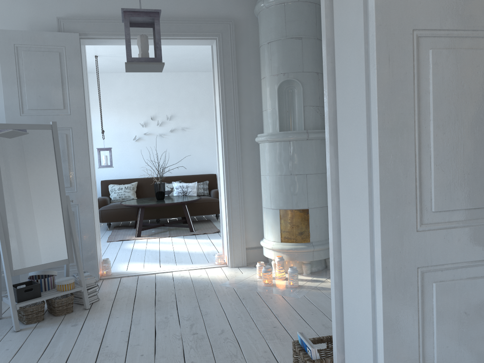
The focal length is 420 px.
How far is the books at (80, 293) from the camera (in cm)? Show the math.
Edges: (73, 294), (97, 291)
Actual span ≈ 20.4 cm
Span in pixels = √((97 − 73)² + (294 − 291)²) = 24 px
Depth = focal length × actual span ÷ span in pixels = 420 × 20.4 ÷ 24 = 357.0 cm
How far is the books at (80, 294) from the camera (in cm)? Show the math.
Edges: (74, 295), (97, 294)
Actual span ≈ 19.5 cm
Span in pixels = √((97 − 74)² + (295 − 294)²) = 23 px
Depth = focal length × actual span ÷ span in pixels = 420 × 19.5 ÷ 23 = 356.1 cm
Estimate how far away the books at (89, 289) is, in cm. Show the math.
Edges: (74, 293), (99, 287)
Actual span ≈ 21.1 cm
Span in pixels = √((99 − 74)² + (293 − 287)²) = 26 px
Depth = focal length × actual span ÷ span in pixels = 420 × 21.1 ÷ 26 = 340.8 cm
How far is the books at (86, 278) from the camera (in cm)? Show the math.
Edges: (72, 276), (95, 277)
Actual span ≈ 18.7 cm
Span in pixels = √((95 − 72)² + (277 − 276)²) = 23 px
Depth = focal length × actual span ÷ span in pixels = 420 × 18.7 ÷ 23 = 341.5 cm
